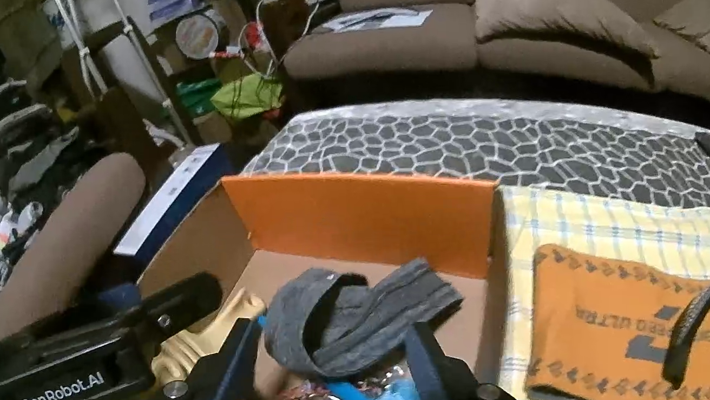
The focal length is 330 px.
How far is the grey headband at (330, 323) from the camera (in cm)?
23.0
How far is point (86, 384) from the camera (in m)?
0.080
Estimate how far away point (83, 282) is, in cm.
60.6
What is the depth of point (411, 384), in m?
0.174
